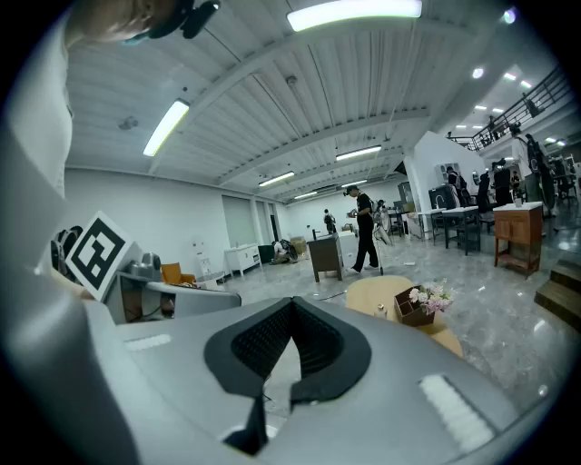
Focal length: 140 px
**ok so the point at (207, 217) and the point at (369, 292), which one is further away from the camera in this shot
Reply in plain English.**
The point at (207, 217) is more distant.

**Need depth of the point at (337, 215) from the camera. Reply in plain English.**
Looks like 4.80 meters.

**What depth would a depth sensor at the camera report for the point at (263, 163)? Reply in plain English.**
That's 2.89 meters.

**How far off is the point at (249, 298) from the point at (337, 215)? Reply in plain English.**
I get 3.95 meters.

**How far is the point at (263, 269) from the point at (207, 217)? Reply in plain English.**
Looks like 2.15 meters.

**Would you say the point at (249, 298) sits under 4.5 meters away from the camera?**
Yes

**Not the pixel distance, the real one: how far is the point at (333, 134) from the point at (263, 163)? Reply in plain English.**
It's about 1.60 meters.

